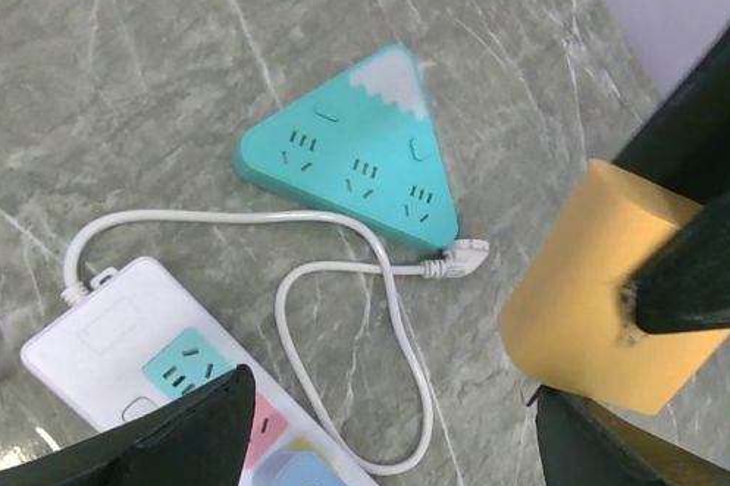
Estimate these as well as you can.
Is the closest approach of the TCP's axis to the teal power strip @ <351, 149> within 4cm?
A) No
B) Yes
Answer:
A
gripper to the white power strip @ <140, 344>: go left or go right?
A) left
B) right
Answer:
A
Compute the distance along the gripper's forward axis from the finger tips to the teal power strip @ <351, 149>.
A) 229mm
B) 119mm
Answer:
A
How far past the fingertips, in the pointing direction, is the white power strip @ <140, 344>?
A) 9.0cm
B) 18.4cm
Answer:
A
